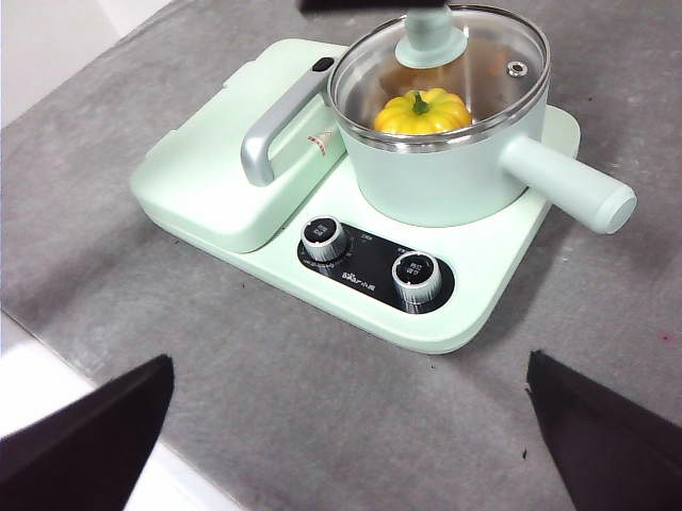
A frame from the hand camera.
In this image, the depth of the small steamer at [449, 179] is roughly 13.0 in.
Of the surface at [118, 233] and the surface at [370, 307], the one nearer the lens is the surface at [370, 307].
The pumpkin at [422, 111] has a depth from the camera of 15.0 in.
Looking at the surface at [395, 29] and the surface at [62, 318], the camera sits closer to the surface at [395, 29].
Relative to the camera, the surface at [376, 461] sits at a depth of 13.2 in.
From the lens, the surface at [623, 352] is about 13.4 in away.
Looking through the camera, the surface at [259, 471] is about 13.8 in away.
